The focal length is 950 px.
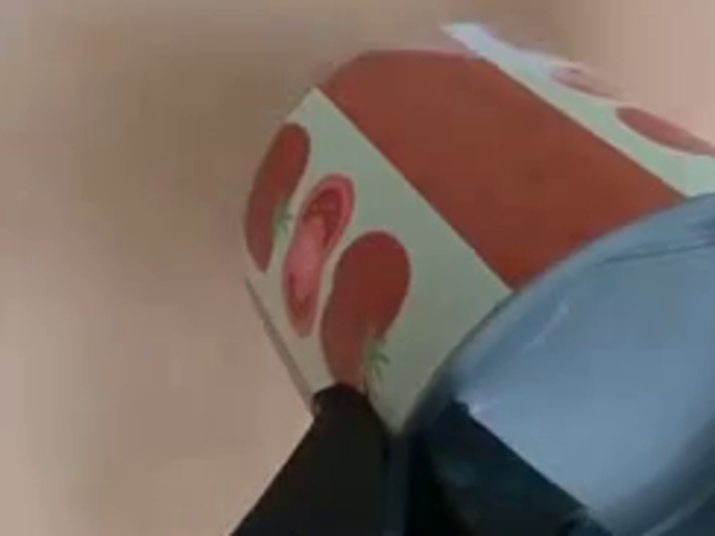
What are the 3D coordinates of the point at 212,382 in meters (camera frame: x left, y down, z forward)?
(0.029, 0.023, 0.188)

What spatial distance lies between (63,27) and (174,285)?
5.1 centimetres

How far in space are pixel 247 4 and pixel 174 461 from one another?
3.56 inches

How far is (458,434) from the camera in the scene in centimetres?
9.3

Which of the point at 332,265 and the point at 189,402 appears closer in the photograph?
the point at 332,265

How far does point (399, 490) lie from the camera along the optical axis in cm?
8.9

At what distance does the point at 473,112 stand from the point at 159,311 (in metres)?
0.09

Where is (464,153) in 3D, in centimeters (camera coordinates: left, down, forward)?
(-1.3, -1.4, 11.5)

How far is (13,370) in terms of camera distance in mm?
178

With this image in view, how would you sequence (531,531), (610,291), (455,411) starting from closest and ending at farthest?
(531,531) < (455,411) < (610,291)

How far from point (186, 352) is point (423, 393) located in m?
0.10

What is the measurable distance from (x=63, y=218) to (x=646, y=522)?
0.11 metres

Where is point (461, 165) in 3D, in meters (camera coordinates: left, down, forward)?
(-0.012, -0.012, 0.113)

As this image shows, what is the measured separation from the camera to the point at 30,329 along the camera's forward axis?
176 millimetres

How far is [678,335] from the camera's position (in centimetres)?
12.8

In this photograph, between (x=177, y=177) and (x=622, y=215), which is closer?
(x=622, y=215)

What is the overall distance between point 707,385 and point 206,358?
95 mm

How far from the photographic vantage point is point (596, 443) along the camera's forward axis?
0.13 metres

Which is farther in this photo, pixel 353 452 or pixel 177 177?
pixel 177 177

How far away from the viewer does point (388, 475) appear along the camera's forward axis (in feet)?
0.29

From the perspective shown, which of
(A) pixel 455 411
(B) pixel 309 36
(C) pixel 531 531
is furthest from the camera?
(B) pixel 309 36

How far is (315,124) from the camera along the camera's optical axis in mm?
138

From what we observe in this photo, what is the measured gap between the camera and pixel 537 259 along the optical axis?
0.10m
